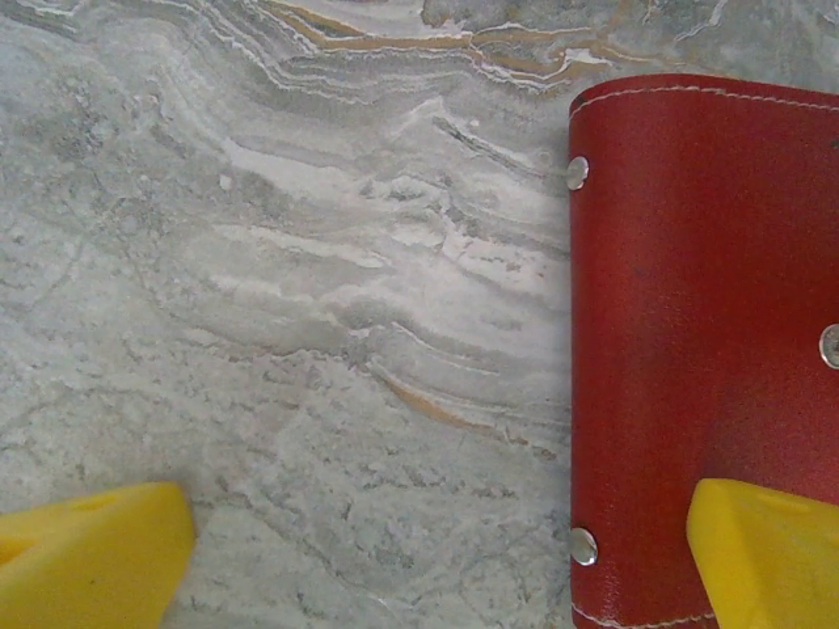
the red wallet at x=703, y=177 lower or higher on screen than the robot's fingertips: higher
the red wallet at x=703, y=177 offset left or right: 51 mm right
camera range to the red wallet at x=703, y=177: 97 mm
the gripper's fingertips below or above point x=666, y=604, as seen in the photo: above
